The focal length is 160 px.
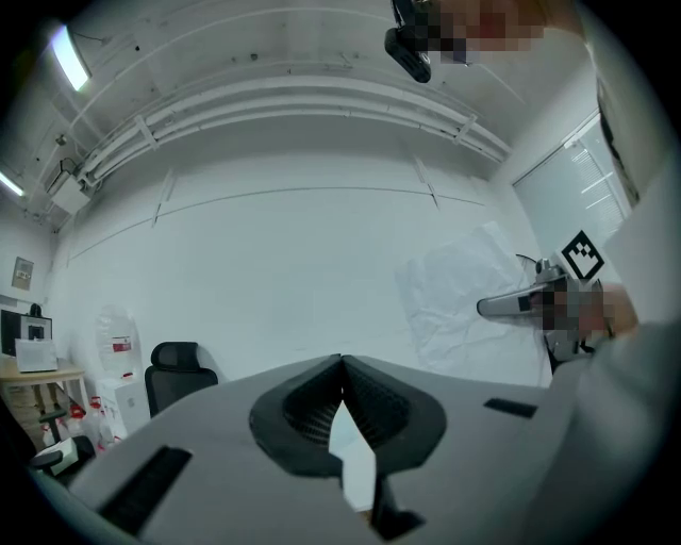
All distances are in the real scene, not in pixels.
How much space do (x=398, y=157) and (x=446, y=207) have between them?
72.1 cm

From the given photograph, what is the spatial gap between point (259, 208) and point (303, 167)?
530 millimetres

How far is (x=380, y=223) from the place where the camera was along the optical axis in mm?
1144

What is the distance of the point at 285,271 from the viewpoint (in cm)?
96.0

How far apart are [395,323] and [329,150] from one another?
1588mm

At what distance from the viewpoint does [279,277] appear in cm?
94.7

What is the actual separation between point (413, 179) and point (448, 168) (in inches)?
28.42

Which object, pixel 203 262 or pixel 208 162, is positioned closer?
pixel 203 262

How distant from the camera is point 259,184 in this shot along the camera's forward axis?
1.103 meters

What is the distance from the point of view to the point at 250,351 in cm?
81.0

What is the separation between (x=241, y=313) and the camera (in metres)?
0.858

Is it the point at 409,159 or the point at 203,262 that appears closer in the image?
the point at 203,262

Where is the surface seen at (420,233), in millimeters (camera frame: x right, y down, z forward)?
(631, -315, 1176)

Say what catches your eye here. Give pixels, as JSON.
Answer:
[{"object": "paper", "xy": [460, 291]}]

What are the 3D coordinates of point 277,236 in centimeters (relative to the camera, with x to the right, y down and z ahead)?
(-42.3, -24.3, 101.1)

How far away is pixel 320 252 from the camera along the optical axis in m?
1.022

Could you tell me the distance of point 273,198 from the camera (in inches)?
42.69
